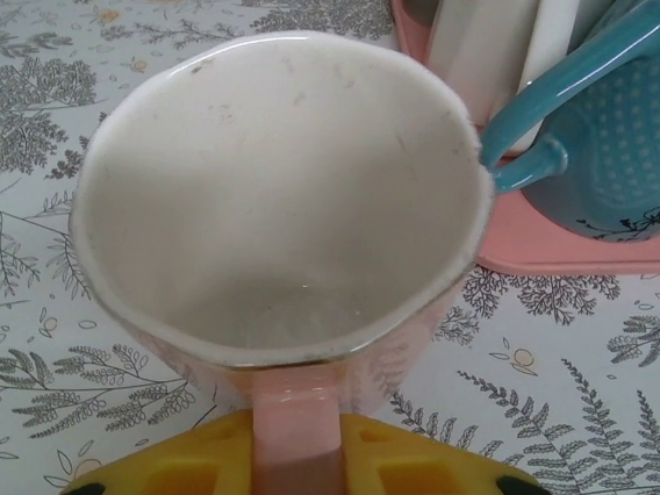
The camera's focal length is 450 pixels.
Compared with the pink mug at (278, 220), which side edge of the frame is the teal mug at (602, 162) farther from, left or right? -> left
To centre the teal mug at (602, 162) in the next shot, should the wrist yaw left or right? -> right
